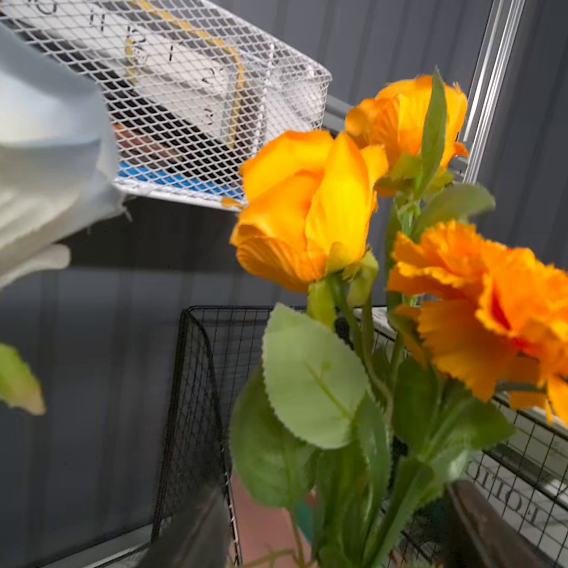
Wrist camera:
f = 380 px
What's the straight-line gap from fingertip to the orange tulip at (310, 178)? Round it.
Approximately 0.10 metres.
